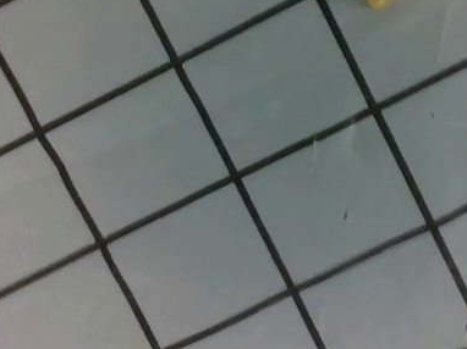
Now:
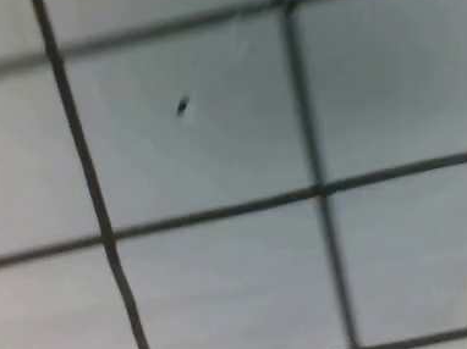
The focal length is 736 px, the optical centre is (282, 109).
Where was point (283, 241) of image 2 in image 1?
[303, 40]
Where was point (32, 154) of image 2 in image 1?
[105, 14]
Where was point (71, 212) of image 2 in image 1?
[142, 54]
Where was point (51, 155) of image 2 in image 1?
[119, 11]
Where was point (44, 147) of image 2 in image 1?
[113, 6]
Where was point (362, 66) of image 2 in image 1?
out of view
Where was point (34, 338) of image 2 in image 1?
[134, 162]
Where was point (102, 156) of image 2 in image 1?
[156, 4]
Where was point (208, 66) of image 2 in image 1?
out of view
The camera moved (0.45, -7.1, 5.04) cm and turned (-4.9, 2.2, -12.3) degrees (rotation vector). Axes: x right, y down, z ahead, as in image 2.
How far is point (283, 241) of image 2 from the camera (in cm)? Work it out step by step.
Match in image 1: (303, 40)
Lens distortion: small
Without the rotation = (303, 40) rotated by (4.9, -2.2, 12.3) degrees = (296, -20)
Shift in y = -20 - 241 = -261 px
Pixels from centre = -20 - 109 = -129 px
Depth = (focal length * move down - pixels from centre * move ahead) / shift = (736 * (-7.1) - (-129) * 5.04) / (-261) = (-5225.6 - (-650.16)) / (-261) = -4575.44 / (-261) = 17.5 cm
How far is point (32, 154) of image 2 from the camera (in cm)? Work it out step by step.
Match in image 1: (105, 14)
Lens distortion: small
Without the rotation = (105, 14) rotated by (4.9, -2.2, 12.3) degrees = (104, -91)
Shift in y = -91 - 154 = -245 px
Pixels from centre = -91 - 109 = -200 px
Depth = (focal length * move down - pixels from centre * move ahead) / shift = (736 * (-7.1) - (-200) * 5.04) / (-245) = (-5225.6 - (-1008)) / (-245) = -4217.6 / (-245) = 17.2 cm
